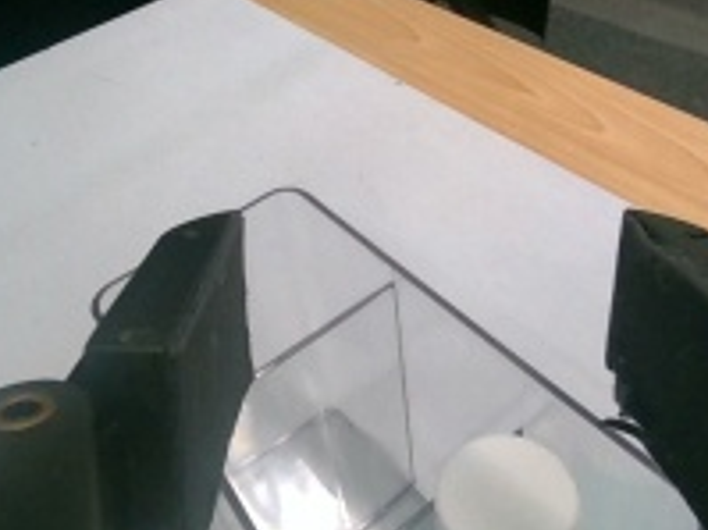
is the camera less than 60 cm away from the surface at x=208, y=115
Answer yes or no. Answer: Yes
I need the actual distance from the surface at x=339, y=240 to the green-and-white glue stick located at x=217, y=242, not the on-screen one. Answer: Can't see any green-and-white glue stick
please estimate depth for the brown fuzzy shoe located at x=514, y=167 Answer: No brown fuzzy shoe in this image
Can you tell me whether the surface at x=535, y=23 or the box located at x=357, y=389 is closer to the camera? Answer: The box located at x=357, y=389
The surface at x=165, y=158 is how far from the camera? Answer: Approximately 38.6 cm
